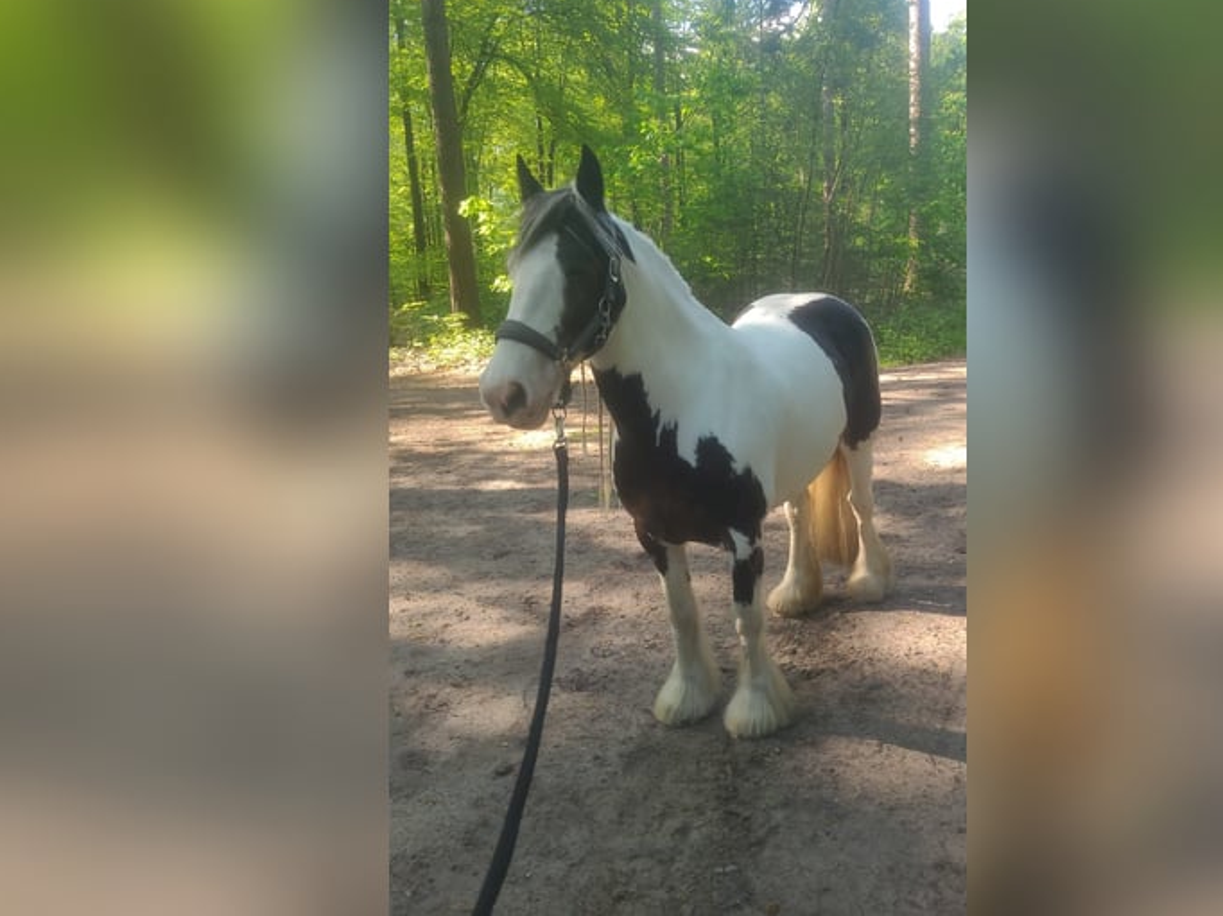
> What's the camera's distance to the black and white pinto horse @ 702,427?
Approx. 2.20 metres
